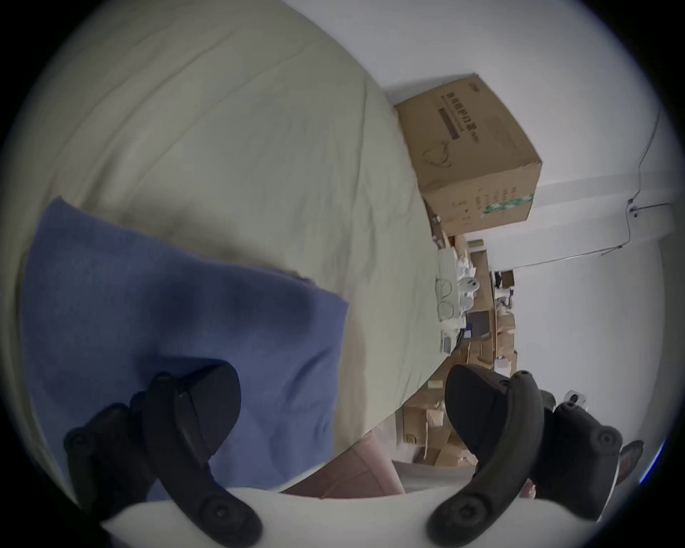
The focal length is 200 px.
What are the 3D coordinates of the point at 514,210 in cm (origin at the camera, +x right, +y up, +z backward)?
(79.5, 29.8, -68.5)

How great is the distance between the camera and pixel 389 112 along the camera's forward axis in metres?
0.60

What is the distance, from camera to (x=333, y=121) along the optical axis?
26.1cm

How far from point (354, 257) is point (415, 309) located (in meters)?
0.27

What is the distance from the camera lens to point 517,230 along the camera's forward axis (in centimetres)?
211.4

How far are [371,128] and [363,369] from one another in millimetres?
493

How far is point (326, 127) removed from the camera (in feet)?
0.80

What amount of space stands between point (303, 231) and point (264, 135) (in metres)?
0.11

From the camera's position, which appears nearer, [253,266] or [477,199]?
[253,266]

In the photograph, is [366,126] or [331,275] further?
[366,126]

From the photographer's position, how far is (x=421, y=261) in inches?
21.60

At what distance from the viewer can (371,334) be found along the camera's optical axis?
11.19 inches

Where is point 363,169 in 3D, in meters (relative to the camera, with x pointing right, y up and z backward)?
(0.037, 0.185, -0.323)

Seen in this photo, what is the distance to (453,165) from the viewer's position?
59.7cm

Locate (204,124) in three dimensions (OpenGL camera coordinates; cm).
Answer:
(-11.1, 12.2, -10.8)

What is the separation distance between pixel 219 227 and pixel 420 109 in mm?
1035

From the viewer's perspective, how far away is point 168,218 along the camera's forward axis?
95 mm

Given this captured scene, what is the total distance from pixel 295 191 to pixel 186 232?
0.12 metres

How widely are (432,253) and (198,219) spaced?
704 mm

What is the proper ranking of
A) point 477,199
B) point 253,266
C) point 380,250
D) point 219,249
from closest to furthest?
point 219,249
point 253,266
point 380,250
point 477,199

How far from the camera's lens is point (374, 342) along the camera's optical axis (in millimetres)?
289

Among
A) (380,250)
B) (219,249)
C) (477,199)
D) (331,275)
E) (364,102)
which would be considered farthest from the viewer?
(477,199)
